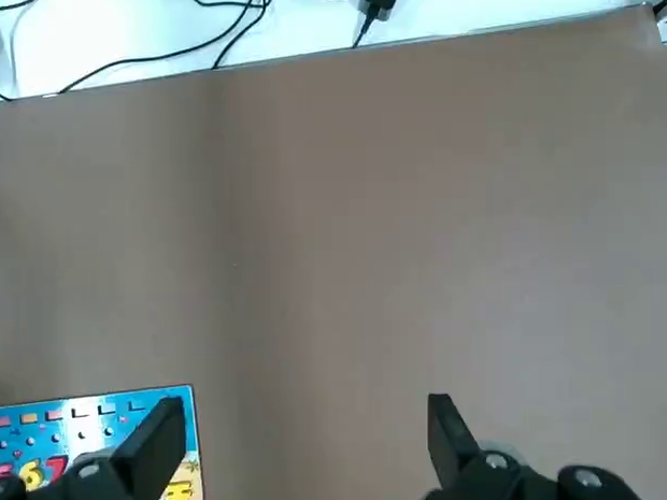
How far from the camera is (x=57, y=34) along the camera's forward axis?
0.647 m

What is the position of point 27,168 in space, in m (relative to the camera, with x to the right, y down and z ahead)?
(-0.462, -0.123, 0.623)

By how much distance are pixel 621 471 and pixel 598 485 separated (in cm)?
72.2

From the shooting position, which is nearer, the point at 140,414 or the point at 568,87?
the point at 140,414

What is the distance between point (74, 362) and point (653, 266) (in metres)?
0.893

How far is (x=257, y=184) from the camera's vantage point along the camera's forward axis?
0.631 m

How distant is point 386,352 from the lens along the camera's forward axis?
62.6cm

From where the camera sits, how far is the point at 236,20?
651 mm

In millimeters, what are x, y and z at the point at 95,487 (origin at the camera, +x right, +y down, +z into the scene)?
(-52, 52, 89)

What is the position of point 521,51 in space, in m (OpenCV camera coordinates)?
(0.294, -0.312, 0.650)

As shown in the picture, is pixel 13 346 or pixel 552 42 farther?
pixel 552 42

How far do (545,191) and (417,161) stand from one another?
204mm

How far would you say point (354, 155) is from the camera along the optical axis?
2.090 ft

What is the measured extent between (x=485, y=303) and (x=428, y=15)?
0.461m

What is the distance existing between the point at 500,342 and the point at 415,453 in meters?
0.211

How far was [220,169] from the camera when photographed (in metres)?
0.630

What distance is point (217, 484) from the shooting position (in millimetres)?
610

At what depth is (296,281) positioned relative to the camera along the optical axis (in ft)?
2.056

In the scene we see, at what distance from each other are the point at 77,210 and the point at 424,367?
573 mm

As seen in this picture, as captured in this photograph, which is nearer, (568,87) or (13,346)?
(13,346)

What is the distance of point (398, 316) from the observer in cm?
62.9
